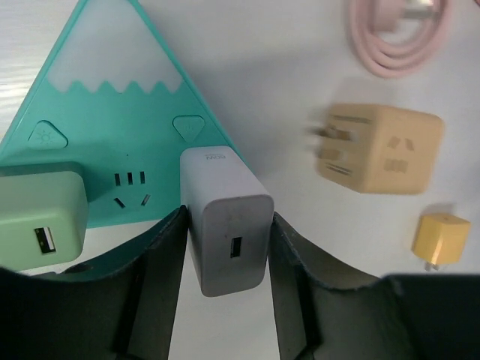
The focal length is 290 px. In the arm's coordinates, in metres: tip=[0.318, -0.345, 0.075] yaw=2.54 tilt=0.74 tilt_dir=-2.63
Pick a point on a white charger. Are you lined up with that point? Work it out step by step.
White charger: pixel (230, 206)
Going straight down, the gripper lands at: (227, 216)
Error right in the picture ≈ -0.009 m
Error up in the picture ≈ 0.016 m
Picture right, in the arm's axes = (cos(yaw), sin(yaw)) = (cos(2.54), sin(2.54)) = (-0.824, 0.566)
Picture up, in the arm's axes = (-sin(yaw), cos(yaw)) = (-0.566, -0.824)
Move = error right * picture right + error up * picture up = -0.009 * (-0.824, 0.566) + 0.016 * (-0.566, -0.824) = (-0.002, -0.018) m
Target = tip + move = (0.318, -0.345) + (-0.002, -0.018) = (0.316, -0.363) m
Length of the move = sqrt((-0.002)^2 + (-0.018)^2) = 0.018 m
Lined up (within 0.02 m)? 0.018 < 0.02, so yes
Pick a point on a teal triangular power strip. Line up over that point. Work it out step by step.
Teal triangular power strip: pixel (112, 105)
Going straight down, the gripper lands at: (227, 216)
Error right in the picture ≈ -0.050 m
Error up in the picture ≈ 0.055 m
Picture right, in the arm's axes = (cos(yaw), sin(yaw)) = (cos(2.54), sin(2.54)) = (-0.824, 0.566)
Picture up, in the arm's axes = (-sin(yaw), cos(yaw)) = (-0.566, -0.824)
Move = error right * picture right + error up * picture up = -0.050 * (-0.824, 0.566) + 0.055 * (-0.566, -0.824) = (0.010, -0.074) m
Target = tip + move = (0.318, -0.345) + (0.010, -0.074) = (0.328, -0.419) m
Length of the move = sqrt(0.010^2 + (-0.074)^2) = 0.075 m
Lined up already (within 0.02 m)? 0.075 >= 0.02, so no
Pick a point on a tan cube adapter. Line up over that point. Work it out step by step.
Tan cube adapter: pixel (379, 148)
Going straight down, the gripper lands at: (227, 216)
Error right in the picture ≈ 0.099 m
Error up in the picture ≈ 0.031 m
Picture right, in the arm's axes = (cos(yaw), sin(yaw)) = (cos(2.54), sin(2.54)) = (-0.824, 0.566)
Picture up, in the arm's axes = (-sin(yaw), cos(yaw)) = (-0.566, -0.824)
Move = error right * picture right + error up * picture up = 0.099 * (-0.824, 0.566) + 0.031 * (-0.566, -0.824) = (-0.099, 0.030) m
Target = tip + move = (0.318, -0.345) + (-0.099, 0.030) = (0.219, -0.315) m
Length of the move = sqrt((-0.099)^2 + 0.030^2) = 0.103 m
Lined up already (within 0.02 m)? 0.103 >= 0.02, so no
